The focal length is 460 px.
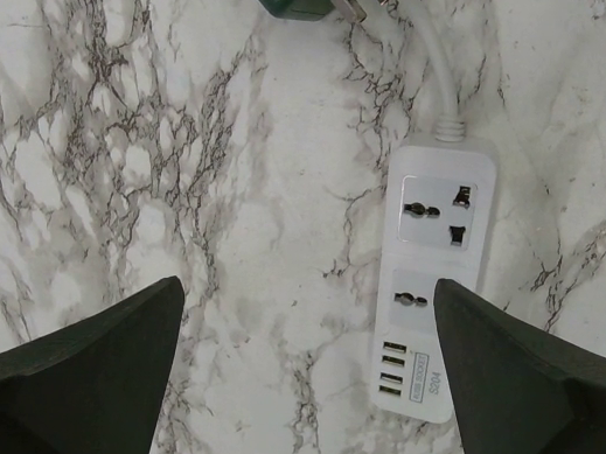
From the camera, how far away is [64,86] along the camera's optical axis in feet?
1.026

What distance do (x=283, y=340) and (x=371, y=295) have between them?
79 millimetres

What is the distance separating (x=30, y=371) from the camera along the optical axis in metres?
0.078

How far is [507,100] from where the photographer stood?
0.211m

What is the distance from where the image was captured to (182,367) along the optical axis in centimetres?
37.1

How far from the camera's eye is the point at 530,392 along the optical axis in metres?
0.078

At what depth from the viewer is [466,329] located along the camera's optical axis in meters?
0.114

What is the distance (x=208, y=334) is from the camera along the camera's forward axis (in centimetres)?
34.6

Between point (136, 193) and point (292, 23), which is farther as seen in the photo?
point (136, 193)

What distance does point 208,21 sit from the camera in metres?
0.256

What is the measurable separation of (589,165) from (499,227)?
0.051 metres

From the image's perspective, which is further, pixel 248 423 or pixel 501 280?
pixel 248 423

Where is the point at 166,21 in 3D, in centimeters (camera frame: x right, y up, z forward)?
(-7.8, 11.7, 26.6)

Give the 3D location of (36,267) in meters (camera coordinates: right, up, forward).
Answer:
(-0.225, -0.035, 0.397)

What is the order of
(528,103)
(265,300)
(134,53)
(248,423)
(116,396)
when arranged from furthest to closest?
(248,423) > (265,300) > (134,53) > (528,103) > (116,396)

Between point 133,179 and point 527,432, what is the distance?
0.294 m

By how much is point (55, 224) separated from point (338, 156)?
0.243 metres

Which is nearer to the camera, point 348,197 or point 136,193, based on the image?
point 348,197

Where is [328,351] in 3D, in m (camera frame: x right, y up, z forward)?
(0.018, -0.084, 0.307)

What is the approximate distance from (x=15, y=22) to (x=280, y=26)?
0.627ft

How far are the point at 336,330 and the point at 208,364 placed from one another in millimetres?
119

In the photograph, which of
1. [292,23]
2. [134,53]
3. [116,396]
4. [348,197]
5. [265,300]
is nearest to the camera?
[116,396]

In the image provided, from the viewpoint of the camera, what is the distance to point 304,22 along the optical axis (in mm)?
236
